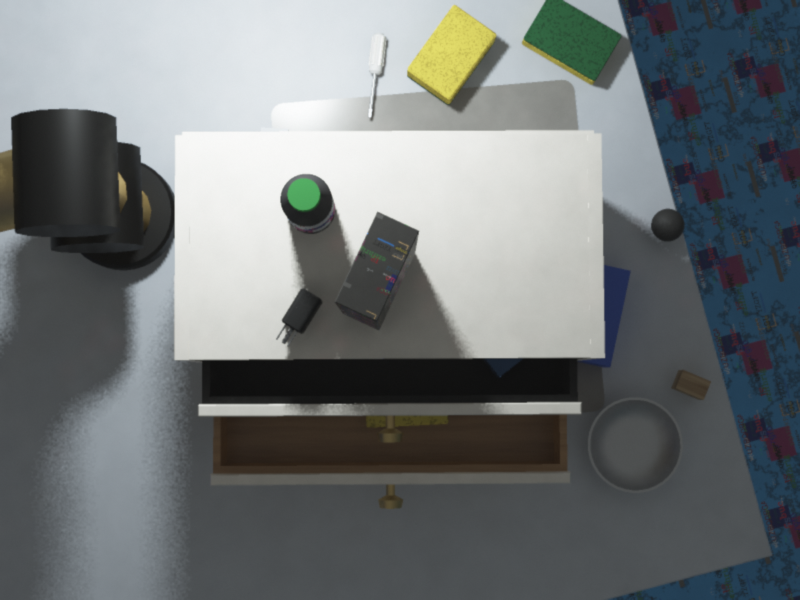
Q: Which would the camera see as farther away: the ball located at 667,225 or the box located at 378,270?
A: the ball
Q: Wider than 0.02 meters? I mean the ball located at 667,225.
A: yes
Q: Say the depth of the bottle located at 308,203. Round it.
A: 1.2 meters
